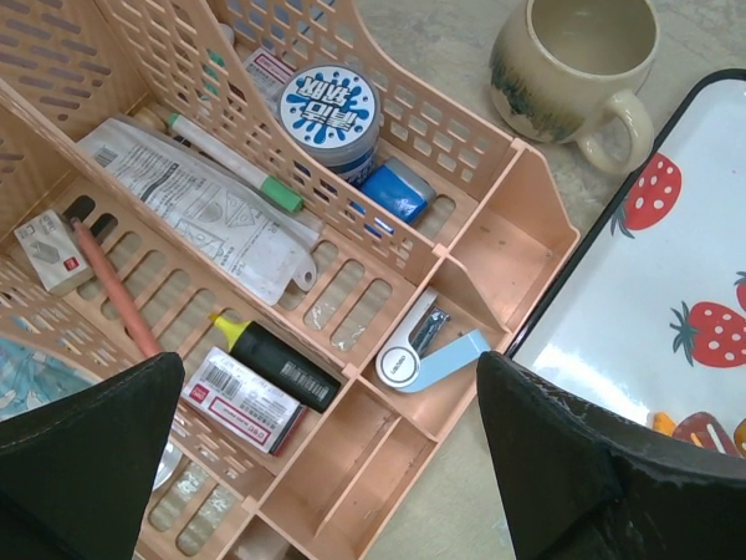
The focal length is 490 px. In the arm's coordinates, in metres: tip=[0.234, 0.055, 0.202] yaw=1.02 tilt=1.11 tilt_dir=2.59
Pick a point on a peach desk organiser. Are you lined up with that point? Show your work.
Peach desk organiser: at (54, 56)
Where the gripper would land, going straight down: (339, 394)
Offset right in the image ≈ -0.170 m
Offset up in the image ≈ 0.190 m
Image right, in the arm's axes = (cos(yaw), sin(yaw)) = (cos(1.02), sin(1.02)) = (0.523, 0.852)
Image up, in the arm's axes = (-sin(yaw), cos(yaw)) = (-0.852, 0.523)
Move = offset right · image right + offset up · image up = -0.170 · (0.523, 0.852) + 0.190 · (-0.852, 0.523) = (-0.251, -0.045) m
Target = tip + move = (0.234, 0.055) + (-0.251, -0.045) = (-0.017, 0.010) m
Length of the move = √((-0.251)² + (-0.045)²) = 0.255 m
Lined up (within 0.02 m)? 0.255 ≥ 0.02, so no
